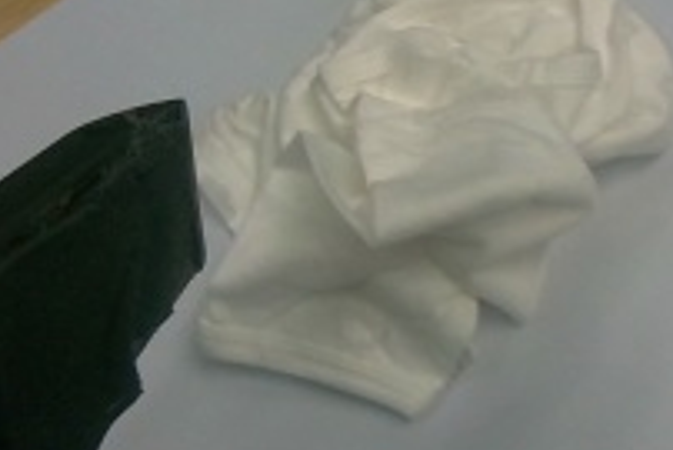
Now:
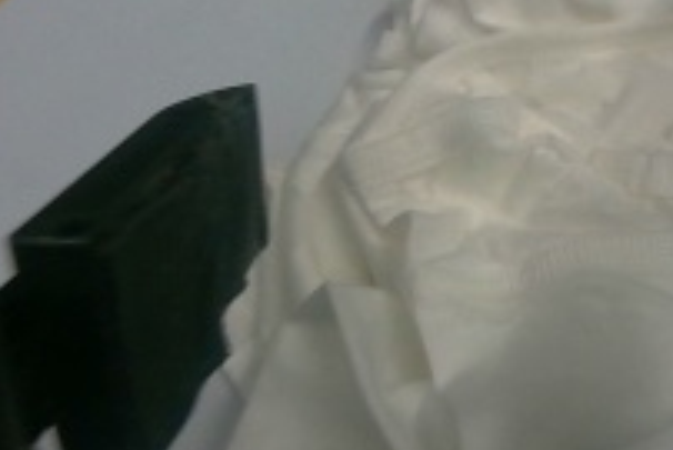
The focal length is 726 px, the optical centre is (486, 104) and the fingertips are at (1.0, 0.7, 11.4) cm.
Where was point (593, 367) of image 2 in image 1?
[470, 166]
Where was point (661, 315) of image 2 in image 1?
[520, 139]
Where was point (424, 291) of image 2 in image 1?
[366, 135]
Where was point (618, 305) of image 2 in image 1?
[493, 136]
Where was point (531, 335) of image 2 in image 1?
[435, 160]
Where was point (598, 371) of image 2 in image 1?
[472, 168]
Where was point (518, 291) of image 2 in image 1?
[430, 138]
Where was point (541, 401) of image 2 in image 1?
[437, 190]
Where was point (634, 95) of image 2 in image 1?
[533, 32]
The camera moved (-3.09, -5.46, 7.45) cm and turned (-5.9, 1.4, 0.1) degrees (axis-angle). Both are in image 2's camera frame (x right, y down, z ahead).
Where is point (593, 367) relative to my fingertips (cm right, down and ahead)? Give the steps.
In image 1: (470, 166)
Lens distortion: small
With the camera's turn undone = (470, 166) rotated by (5.9, -1.4, -0.1) degrees = (452, 91)
Parallax in y = 91 - 367 = -276 px
Pixels from centre = 91 - 104 = -13 px
Depth = (focal length × move down - pixels from centre × move ahead) / parallax = (726 × (-5.46) - (-13) × 7.45) / (-276) = (-3963.96 - (-96.85)) / (-276) = -3867.11 / (-276) = 14.0 cm
Right of the camera = (x - centre x) × depth / focal length = (593 - 486) × 14.0 / 726 = 2.1 cm
Down from the camera = (y - centre y) × depth / focal length = (367 - 104) × 14.0 / 726 = 5.1 cm
From the fingertips = (right, down, depth) - fingertips = (2.1, 5.1, 14.0) - (1.0, 0.7, 11.4) = (1.1, 4.4, 2.6) cm
Between the fingers? no
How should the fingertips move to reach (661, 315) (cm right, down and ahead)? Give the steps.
In image 1: (520, 139)
Lens distortion: small
With the camera's turn undone = (520, 139) rotated by (5.9, -1.4, -0.1) degrees = (502, 64)
Parallax in y = 64 - 315 = -251 px
Pixels from centre = 64 - 104 = -40 px
Depth = (focal length × move down - pixels from centre × move ahead) / parallax = (726 × (-5.46) - (-40) × 7.45) / (-251) = (-3963.96 - (-298)) / (-251) = -3665.96 / (-251) = 14.6 cm
Right of the camera = (x - centre x) × depth / focal length = (661 - 486) × 14.6 / 726 = 3.5 cm
Down from the camera = (y - centre y) × depth / focal length = (315 - 104) × 14.6 / 726 = 4.2 cm
From the fingertips = (right, down, depth) - fingertips = (3.5, 4.2, 14.6) - (1.0, 0.7, 11.4) = (2.5, 3.5, 3.2) cm
Between the fingers? no
